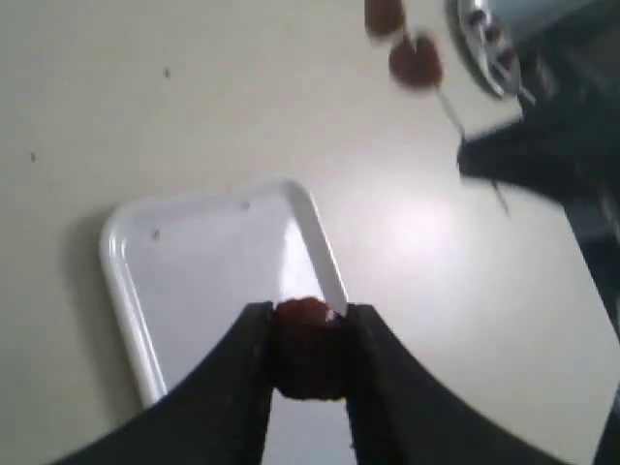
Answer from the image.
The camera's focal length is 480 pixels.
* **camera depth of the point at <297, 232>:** 16.4 inches
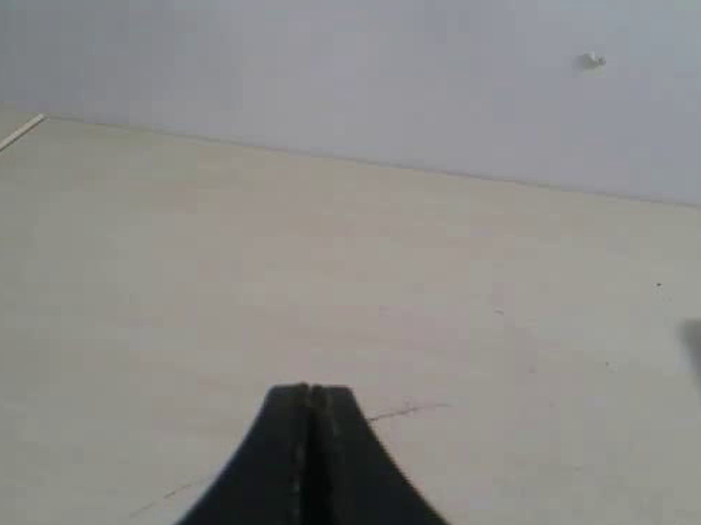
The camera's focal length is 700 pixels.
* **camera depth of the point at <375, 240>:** 22.3 inches
